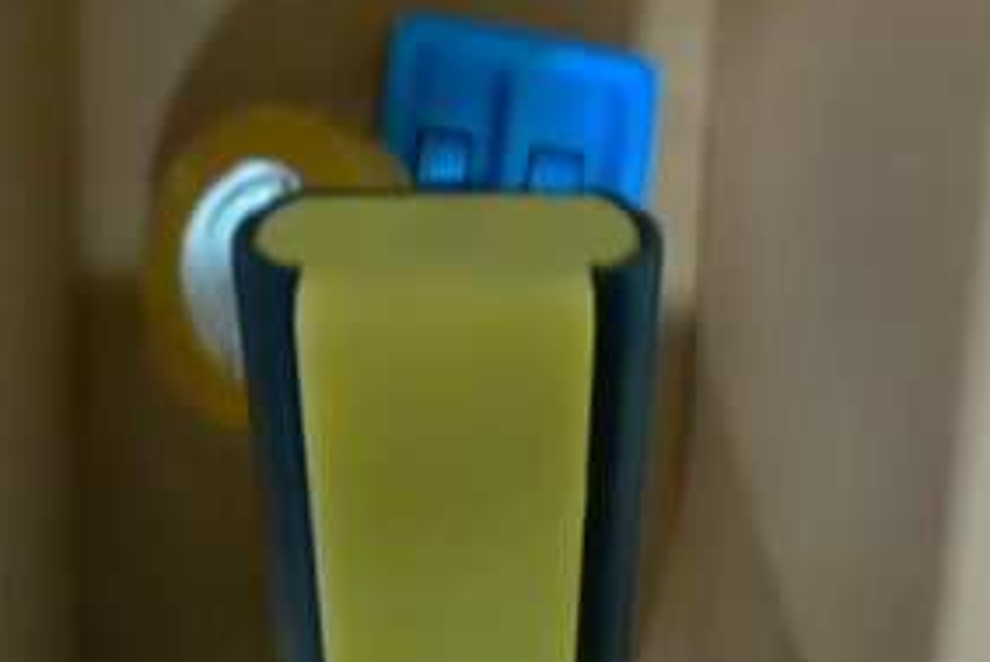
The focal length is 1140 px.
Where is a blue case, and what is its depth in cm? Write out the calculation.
Location: (515, 110)
Edges: (381, 95), (652, 129)
Size in the image = sqrt((652 - 381)^2 + (129 - 95)^2) = 273 px
Real size ≈ 5.4 cm
Distance = focal length * real size / size in the image = 1140 * 5.4 / 273 = 22.5 cm
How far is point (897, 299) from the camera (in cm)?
17.9
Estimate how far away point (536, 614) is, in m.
0.07
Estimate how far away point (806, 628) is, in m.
0.20
